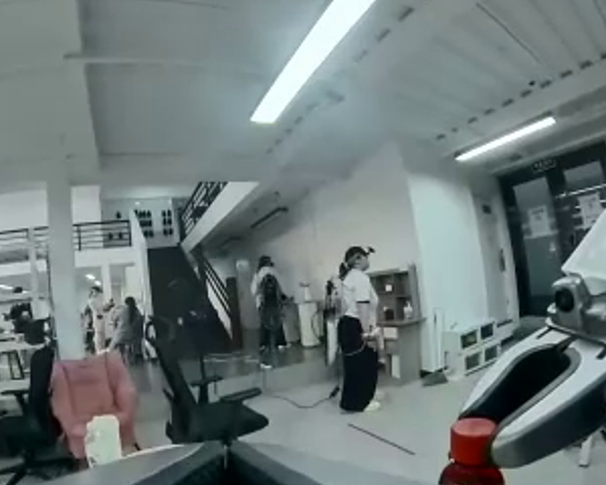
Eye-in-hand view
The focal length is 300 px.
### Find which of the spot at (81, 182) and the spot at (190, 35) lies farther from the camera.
the spot at (81, 182)

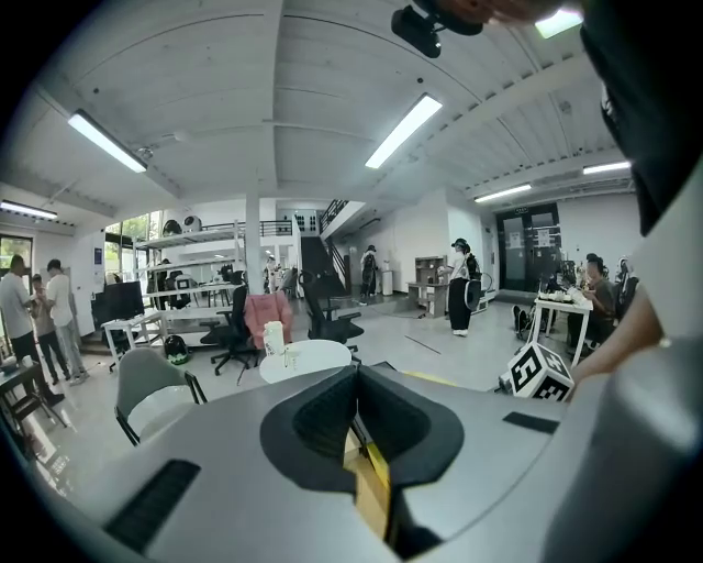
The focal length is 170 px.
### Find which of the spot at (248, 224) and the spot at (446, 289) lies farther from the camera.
the spot at (446, 289)

